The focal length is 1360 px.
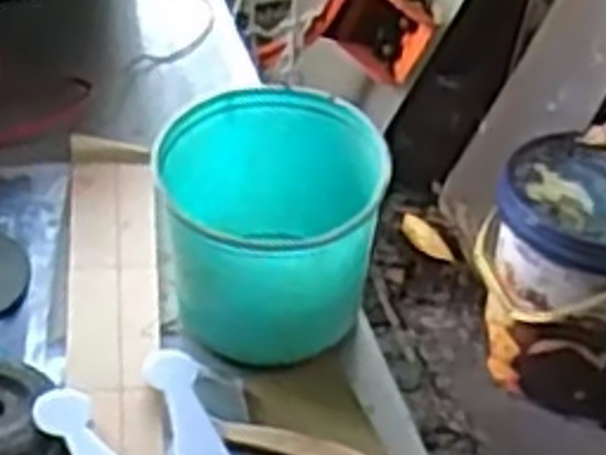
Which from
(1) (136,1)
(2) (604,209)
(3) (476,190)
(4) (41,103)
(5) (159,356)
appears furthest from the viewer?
(3) (476,190)

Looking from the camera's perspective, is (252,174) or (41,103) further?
(41,103)

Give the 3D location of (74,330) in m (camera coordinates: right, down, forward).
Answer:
(-0.130, 0.058, 0.769)

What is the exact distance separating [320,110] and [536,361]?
83.2cm

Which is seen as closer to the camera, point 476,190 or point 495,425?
point 495,425

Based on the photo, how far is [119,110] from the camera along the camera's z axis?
0.930m

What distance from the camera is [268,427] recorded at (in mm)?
714

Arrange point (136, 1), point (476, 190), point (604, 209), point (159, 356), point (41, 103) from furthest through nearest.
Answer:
point (476, 190) > point (604, 209) > point (136, 1) > point (41, 103) > point (159, 356)

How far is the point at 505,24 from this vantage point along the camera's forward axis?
6.088ft

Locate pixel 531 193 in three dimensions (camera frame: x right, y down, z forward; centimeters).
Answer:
(24.2, -3.6, 146.1)

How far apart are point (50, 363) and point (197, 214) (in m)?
0.116

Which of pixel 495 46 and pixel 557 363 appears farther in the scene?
pixel 495 46

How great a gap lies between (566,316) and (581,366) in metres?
0.089

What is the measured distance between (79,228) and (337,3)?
97.3 cm

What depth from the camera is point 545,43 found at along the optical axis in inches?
65.52

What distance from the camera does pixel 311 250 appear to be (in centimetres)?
69.2

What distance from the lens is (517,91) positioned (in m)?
1.693

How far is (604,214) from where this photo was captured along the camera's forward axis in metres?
1.433

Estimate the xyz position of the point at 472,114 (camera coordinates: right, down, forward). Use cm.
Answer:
(23.4, -15.6, 190.4)

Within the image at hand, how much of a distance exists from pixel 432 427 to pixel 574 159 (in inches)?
13.27

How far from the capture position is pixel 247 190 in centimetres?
78.2

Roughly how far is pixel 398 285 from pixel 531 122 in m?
0.264

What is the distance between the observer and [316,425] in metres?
0.715
